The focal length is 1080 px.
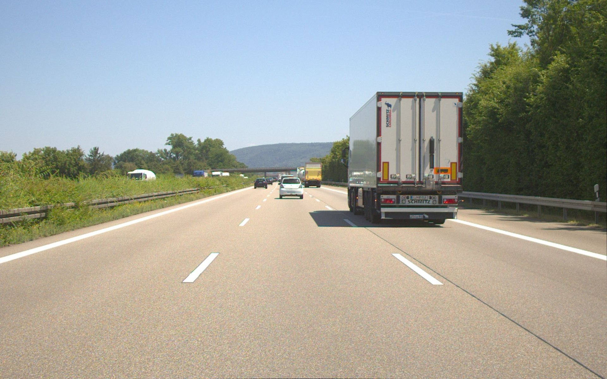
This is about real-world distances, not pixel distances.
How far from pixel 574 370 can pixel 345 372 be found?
1.82 m

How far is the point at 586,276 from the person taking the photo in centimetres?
1675

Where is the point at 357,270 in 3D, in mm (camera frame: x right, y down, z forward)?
(915, 1369, 17596)

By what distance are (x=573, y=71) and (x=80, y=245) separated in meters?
28.3

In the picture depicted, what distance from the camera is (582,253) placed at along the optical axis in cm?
2196

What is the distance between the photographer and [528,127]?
5370cm

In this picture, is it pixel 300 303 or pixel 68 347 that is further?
pixel 300 303

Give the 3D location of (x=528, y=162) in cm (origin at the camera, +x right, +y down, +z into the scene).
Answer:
(1171, -119, 5598)

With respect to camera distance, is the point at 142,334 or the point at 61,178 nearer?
the point at 142,334

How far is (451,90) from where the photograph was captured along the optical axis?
31.4m

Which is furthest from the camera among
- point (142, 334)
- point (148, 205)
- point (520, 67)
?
point (520, 67)

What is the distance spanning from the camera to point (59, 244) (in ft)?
77.1

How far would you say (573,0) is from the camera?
51.2 metres

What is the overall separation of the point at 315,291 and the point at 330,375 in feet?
20.0

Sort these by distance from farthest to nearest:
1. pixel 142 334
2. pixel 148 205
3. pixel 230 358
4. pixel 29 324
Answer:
pixel 148 205, pixel 29 324, pixel 142 334, pixel 230 358

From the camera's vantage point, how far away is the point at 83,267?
17.9 meters

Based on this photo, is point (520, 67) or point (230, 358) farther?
point (520, 67)

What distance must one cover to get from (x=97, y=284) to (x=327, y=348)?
6.13 meters

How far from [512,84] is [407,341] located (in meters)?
48.4

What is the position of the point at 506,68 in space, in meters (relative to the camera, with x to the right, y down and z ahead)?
(12.37, -7.06, 65.42)

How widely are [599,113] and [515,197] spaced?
845 centimetres

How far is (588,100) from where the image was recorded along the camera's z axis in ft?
143

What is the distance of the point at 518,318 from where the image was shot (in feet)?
38.4
